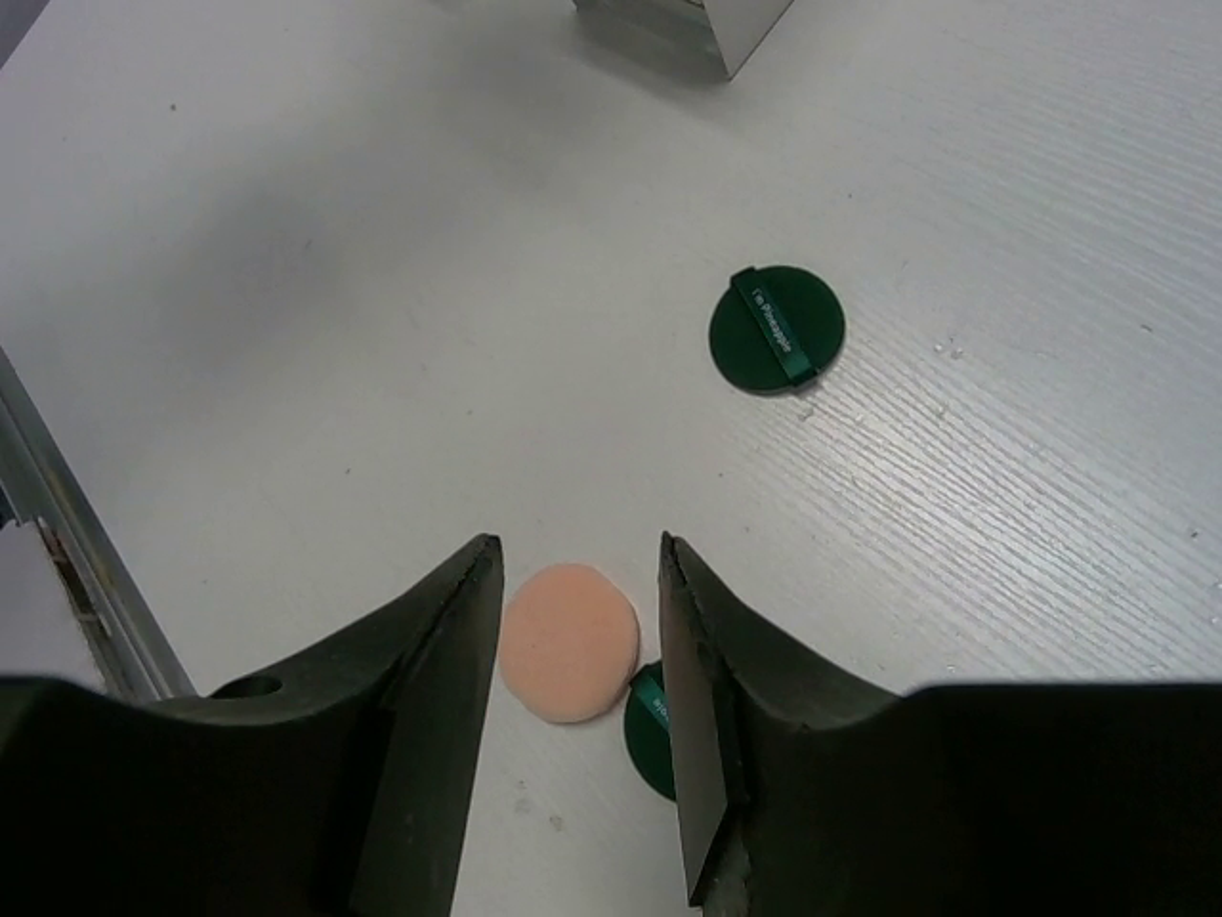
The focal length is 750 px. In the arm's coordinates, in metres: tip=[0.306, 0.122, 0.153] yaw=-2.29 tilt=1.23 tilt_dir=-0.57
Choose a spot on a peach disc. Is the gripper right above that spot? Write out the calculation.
Peach disc: pixel (568, 642)
Where the gripper would land: (739, 624)
Offset right in the picture ≈ -0.066 m
Offset up in the picture ≈ -0.006 m
Picture right, in the arm's axes = (cos(yaw), sin(yaw)) = (cos(-2.29), sin(-2.29)) = (-0.659, -0.752)
Picture up, in the arm's axes = (-sin(yaw), cos(yaw)) = (0.752, -0.659)
Move = offset right × picture right + offset up × picture up = -0.066 × (-0.659, -0.752) + (-0.006) × (0.752, -0.659) = (0.039, 0.054) m
Target = tip + move = (0.306, 0.122) + (0.039, 0.054) = (0.345, 0.176) m
Length of the move = √(0.039² + 0.054²) = 0.067 m
Lined up (within 0.02 m)? 0.067 ≥ 0.02, so no
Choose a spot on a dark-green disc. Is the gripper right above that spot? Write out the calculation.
Dark-green disc: pixel (652, 723)
Where the gripper would land: (739, 624)
Offset right in the picture ≈ -0.032 m
Offset up in the picture ≈ -0.035 m
Picture right, in the arm's axes = (cos(yaw), sin(yaw)) = (cos(-2.29), sin(-2.29)) = (-0.659, -0.752)
Picture up, in the arm's axes = (-sin(yaw), cos(yaw)) = (0.752, -0.659)
Move = offset right × picture right + offset up × picture up = -0.032 × (-0.659, -0.752) + (-0.035) × (0.752, -0.659) = (-0.005, 0.047) m
Target = tip + move = (0.306, 0.122) + (-0.005, 0.047) = (0.301, 0.169) m
Length of the move = √((-0.005)² + 0.047²) = 0.047 m
Lined up (within 0.02 m)? 0.047 ≥ 0.02, so no
